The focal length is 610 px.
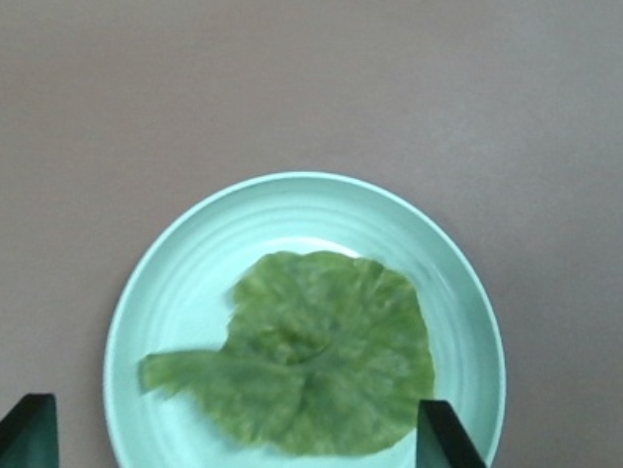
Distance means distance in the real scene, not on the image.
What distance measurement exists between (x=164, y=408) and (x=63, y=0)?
23.9cm

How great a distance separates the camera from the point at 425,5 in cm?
39.8

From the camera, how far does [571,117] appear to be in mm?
402

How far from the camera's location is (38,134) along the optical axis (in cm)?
32.5

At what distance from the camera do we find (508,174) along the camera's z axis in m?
0.383

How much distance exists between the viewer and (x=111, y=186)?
328 millimetres

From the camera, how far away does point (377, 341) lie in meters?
0.329

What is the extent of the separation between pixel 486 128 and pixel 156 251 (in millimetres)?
219

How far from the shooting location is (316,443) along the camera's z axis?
313 millimetres

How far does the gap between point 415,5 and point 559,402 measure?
0.258 m

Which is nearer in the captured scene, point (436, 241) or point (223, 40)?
point (436, 241)

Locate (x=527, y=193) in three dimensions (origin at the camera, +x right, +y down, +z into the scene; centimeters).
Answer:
(13.2, -2.6, 38.3)

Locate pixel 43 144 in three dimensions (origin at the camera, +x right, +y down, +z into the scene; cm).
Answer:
(-14.7, -4.9, 32.4)

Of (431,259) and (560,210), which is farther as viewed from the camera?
(560,210)

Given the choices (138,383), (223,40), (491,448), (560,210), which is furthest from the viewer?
(560,210)

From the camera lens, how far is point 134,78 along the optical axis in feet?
1.127

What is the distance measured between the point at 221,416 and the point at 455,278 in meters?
0.142

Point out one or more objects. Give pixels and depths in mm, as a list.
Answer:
- lettuce (311, 355): 319 mm
